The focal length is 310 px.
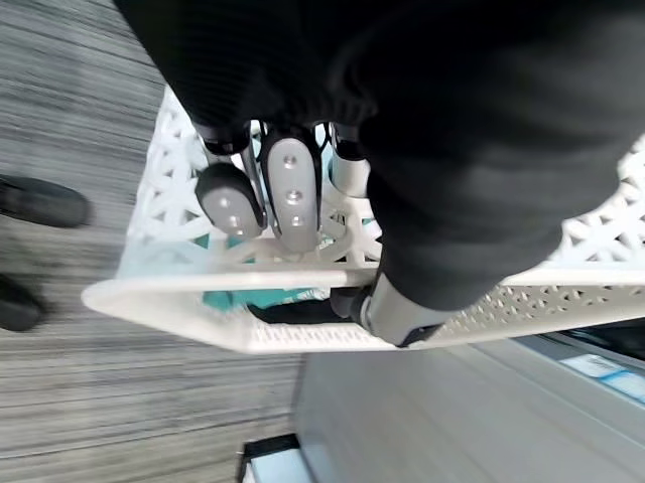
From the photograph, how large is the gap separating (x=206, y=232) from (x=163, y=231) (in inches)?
0.70

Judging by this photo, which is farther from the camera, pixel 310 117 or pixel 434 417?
pixel 434 417

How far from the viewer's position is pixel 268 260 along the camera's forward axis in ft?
0.433

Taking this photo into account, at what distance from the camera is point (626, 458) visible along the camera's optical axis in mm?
233

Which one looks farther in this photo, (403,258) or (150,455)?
(150,455)

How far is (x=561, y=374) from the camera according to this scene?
0.279m

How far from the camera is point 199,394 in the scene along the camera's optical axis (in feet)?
2.684

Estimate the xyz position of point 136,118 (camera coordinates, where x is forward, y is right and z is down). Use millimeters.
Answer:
(496, -303, -222)

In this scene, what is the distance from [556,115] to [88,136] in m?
0.620

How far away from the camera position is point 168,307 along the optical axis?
16.5 centimetres

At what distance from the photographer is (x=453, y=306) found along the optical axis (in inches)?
3.38

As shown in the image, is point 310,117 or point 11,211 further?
point 11,211

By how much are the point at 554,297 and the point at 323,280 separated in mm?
202

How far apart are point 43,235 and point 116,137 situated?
0.208 metres

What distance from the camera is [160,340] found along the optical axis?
70.3 cm

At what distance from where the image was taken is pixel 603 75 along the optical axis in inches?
1.54

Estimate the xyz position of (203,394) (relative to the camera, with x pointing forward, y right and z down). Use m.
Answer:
(0.824, -0.330, 0.353)

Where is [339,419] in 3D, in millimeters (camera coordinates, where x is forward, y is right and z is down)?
(637, 19, 322)

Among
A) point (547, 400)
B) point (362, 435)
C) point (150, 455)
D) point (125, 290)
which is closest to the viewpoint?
point (125, 290)

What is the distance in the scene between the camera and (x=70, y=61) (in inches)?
17.21

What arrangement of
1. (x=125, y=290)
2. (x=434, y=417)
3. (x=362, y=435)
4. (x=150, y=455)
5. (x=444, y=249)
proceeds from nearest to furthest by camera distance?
(x=444, y=249) → (x=125, y=290) → (x=434, y=417) → (x=362, y=435) → (x=150, y=455)

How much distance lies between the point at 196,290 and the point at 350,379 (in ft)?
1.754

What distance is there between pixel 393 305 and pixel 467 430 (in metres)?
0.348
